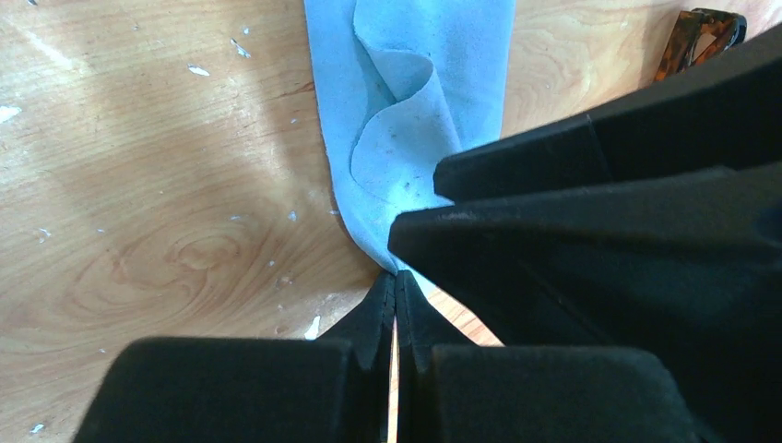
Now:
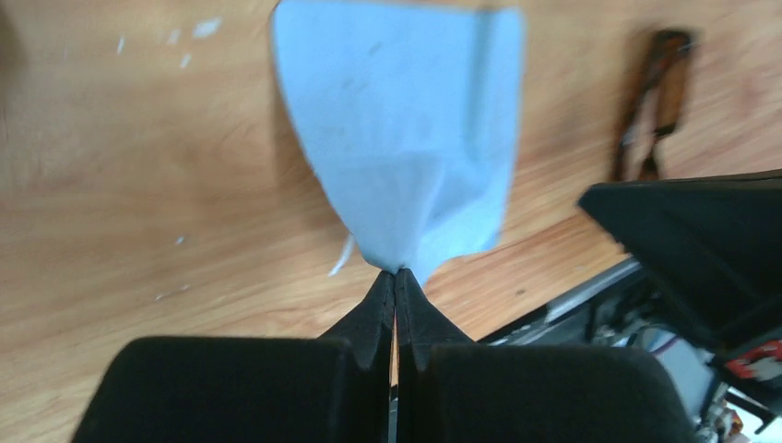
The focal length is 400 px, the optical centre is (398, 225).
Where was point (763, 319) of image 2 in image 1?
out of view
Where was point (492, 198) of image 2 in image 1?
hidden
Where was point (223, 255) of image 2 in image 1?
hidden
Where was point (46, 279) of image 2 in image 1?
out of view
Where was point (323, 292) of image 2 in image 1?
hidden
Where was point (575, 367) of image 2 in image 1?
on the gripper
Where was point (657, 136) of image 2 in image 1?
hidden
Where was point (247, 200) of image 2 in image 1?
hidden
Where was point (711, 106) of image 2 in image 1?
hidden
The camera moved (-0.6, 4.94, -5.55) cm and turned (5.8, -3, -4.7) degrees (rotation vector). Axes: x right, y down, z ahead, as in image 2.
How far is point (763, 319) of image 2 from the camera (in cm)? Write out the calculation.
In image 1: out of view, so can't triangulate
Estimated depth ≈ 14.8 cm
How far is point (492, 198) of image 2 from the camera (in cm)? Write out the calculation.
In image 1: hidden, so can't triangulate
Estimated depth ≈ 23.0 cm
